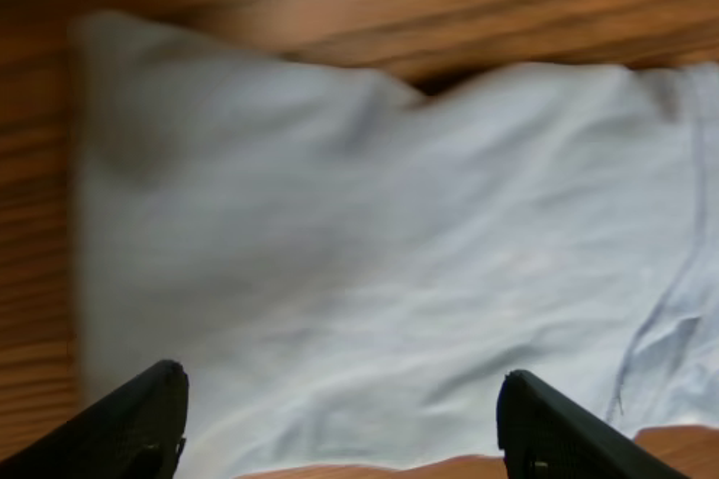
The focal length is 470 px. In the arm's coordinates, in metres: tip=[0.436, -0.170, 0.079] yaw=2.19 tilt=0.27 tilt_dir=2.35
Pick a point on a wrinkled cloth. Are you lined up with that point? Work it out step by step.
Wrinkled cloth: at (363, 244)
Going straight down, the gripper lands at: (292, 245)
Error right in the picture ≈ 0.022 m
Error up in the picture ≈ -0.001 m
Picture right, in the arm's axes = (cos(yaw), sin(yaw)) = (cos(2.19), sin(2.19)) = (-0.580, 0.814)
Picture up, in the arm's axes = (-sin(yaw), cos(yaw)) = (-0.814, -0.580)
Move = error right · picture right + error up · picture up = 0.022 · (-0.580, 0.814) + (-0.001) · (-0.814, -0.580) = (-0.012, 0.018) m
Target = tip + move = (0.436, -0.170) + (-0.012, 0.018) = (0.424, -0.152) m
Distance to move = √((-0.012)² + 0.018²) = 0.022 m
Lined up (within 0.02 m)? 0.022 ≥ 0.02, so no
